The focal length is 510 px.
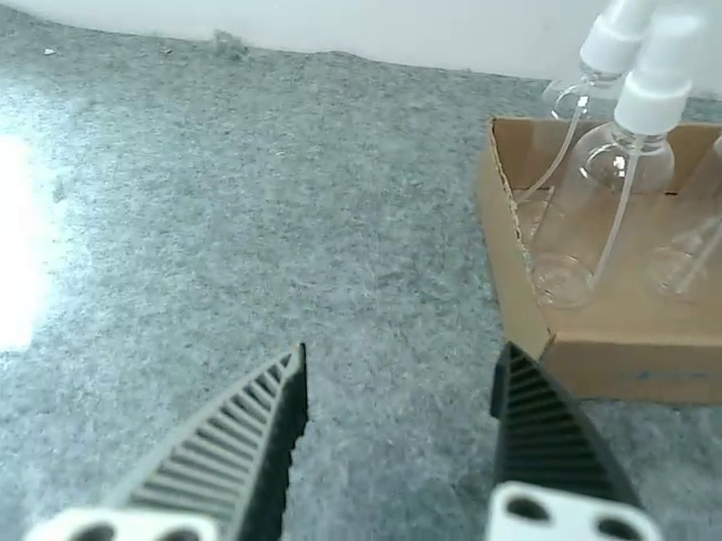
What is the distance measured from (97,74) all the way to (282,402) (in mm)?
422

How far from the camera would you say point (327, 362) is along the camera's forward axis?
10.16 inches

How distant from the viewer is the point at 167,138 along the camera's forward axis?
14.74 inches

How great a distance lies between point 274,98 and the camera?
1.349 ft

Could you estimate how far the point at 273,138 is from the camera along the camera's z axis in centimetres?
37.9

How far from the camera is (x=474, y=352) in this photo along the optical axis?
0.26 meters

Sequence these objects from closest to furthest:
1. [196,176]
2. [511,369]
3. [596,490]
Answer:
1. [596,490]
2. [511,369]
3. [196,176]

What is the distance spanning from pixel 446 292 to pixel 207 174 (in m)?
0.18

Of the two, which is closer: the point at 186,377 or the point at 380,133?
the point at 186,377

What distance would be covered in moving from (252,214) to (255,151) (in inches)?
2.63

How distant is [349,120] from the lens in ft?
1.30

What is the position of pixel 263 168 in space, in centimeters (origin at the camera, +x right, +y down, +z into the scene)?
(-6.8, -7.4, 35.6)

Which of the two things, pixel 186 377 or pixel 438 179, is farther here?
pixel 438 179

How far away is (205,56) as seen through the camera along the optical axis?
17.59 inches

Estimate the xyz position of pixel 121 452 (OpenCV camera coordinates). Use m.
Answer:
(-0.106, 0.078, 0.226)

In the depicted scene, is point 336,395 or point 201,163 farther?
point 201,163

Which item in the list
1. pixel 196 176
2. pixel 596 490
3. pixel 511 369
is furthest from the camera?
pixel 196 176

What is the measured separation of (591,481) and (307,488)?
16.2 centimetres

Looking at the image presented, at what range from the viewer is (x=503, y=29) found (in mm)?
463

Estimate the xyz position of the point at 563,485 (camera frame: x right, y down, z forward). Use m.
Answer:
(0.032, 0.034, 0.082)

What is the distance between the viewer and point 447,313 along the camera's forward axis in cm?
27.7

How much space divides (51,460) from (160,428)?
0.154ft

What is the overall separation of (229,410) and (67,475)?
0.543ft
